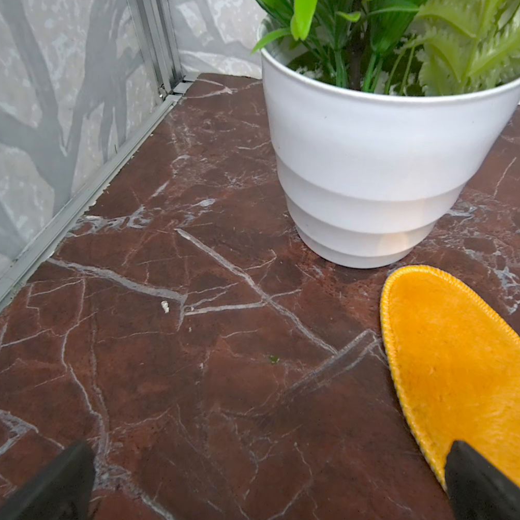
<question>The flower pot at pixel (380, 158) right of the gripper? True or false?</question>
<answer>true</answer>
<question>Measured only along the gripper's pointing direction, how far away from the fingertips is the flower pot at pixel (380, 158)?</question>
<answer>~0.086 metres</answer>
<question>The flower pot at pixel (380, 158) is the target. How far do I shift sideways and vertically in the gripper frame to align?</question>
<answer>0.045 metres to the right, 0.059 metres up</answer>
